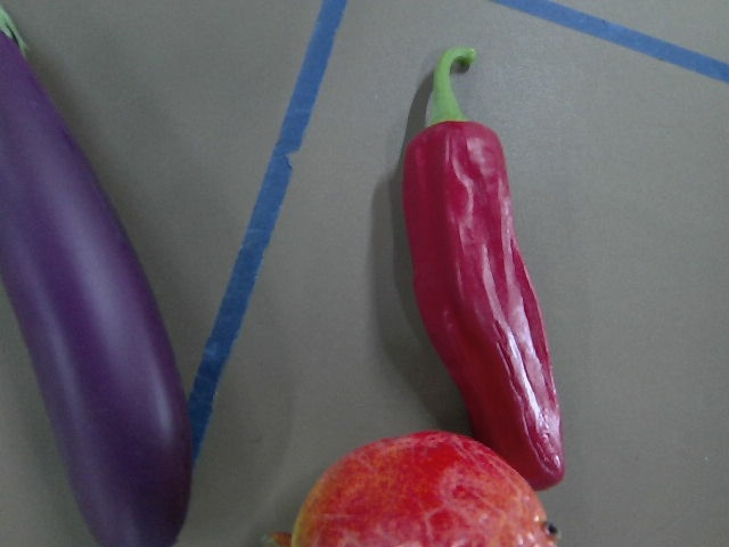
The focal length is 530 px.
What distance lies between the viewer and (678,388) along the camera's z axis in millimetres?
224

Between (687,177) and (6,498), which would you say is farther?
(687,177)

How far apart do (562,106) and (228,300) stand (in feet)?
0.557

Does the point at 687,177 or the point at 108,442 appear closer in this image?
the point at 108,442

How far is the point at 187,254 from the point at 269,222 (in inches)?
1.34

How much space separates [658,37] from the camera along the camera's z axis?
25.1 cm

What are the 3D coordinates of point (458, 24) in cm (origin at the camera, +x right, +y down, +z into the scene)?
(4.2, -11.2, 23.7)

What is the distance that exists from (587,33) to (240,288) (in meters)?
0.197

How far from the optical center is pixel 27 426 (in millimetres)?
187

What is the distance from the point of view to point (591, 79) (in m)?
0.242

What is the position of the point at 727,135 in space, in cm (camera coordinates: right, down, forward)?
(17.2, -6.5, 24.8)

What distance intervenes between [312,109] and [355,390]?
0.117m

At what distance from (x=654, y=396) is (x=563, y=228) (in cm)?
8.1

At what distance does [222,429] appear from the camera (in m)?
0.197

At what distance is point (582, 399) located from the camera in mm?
218

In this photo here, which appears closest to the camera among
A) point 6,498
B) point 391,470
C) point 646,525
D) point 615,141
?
point 391,470

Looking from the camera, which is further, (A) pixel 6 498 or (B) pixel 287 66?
(B) pixel 287 66

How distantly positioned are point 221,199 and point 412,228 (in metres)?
0.077

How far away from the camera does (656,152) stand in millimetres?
241

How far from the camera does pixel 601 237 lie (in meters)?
0.231

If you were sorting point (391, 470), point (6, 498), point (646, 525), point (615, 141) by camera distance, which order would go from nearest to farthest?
point (391, 470)
point (6, 498)
point (646, 525)
point (615, 141)

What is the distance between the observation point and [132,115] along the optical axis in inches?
8.29

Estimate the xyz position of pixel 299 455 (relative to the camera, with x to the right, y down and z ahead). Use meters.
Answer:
(-0.025, 0.070, 0.199)
